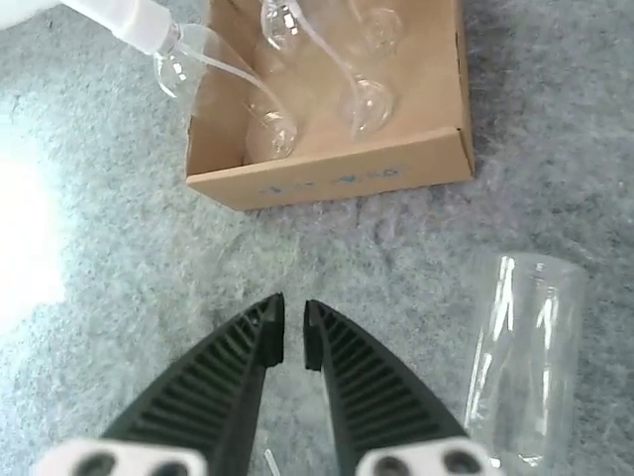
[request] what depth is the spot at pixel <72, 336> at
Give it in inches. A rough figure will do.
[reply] 14 inches
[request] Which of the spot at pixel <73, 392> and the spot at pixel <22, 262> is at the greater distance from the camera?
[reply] The spot at pixel <22, 262>
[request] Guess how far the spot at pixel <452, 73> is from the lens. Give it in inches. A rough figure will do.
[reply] 10 inches
